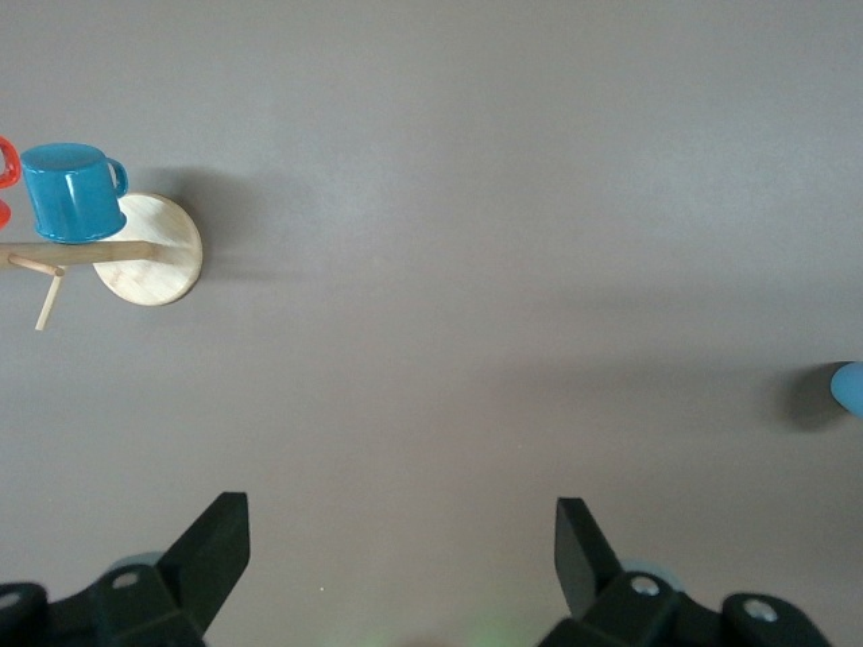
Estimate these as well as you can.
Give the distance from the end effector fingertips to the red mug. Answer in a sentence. The red mug lies roughly 42.4 centimeters from the fingertips.
